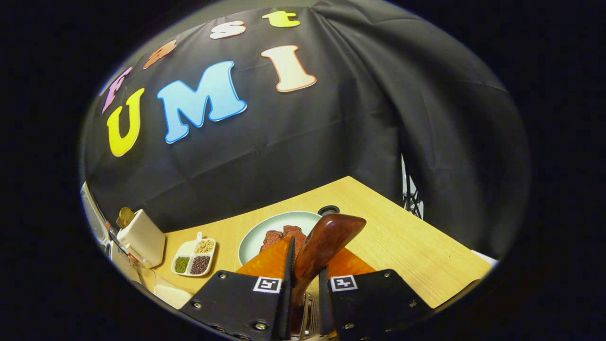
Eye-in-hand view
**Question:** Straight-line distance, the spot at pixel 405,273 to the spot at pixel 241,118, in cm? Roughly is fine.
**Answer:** about 64 centimetres

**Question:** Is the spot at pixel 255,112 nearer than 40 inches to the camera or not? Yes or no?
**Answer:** yes

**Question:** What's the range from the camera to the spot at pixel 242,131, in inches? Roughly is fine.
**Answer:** about 19 inches

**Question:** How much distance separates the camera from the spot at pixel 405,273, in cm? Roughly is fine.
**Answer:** about 14 centimetres

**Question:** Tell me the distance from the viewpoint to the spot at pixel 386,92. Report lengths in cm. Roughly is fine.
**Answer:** about 44 centimetres

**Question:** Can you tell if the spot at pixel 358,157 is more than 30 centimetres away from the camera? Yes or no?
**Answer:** yes

